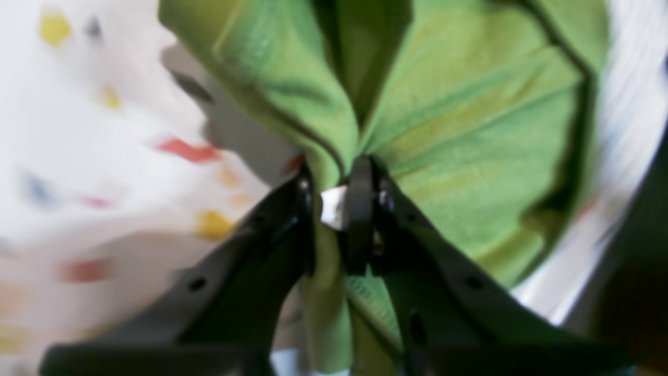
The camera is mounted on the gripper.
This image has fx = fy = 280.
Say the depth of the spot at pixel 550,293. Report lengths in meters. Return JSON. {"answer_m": 0.188}
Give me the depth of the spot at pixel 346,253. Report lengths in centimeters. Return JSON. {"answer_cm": 9.7}
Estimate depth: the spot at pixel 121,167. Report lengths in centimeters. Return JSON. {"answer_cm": 8.4}
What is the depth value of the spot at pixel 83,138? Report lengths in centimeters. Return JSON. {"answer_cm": 7.8}
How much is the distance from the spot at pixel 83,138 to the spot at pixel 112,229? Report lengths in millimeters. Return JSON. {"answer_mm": 28}
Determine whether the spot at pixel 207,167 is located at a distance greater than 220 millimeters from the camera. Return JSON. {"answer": false}
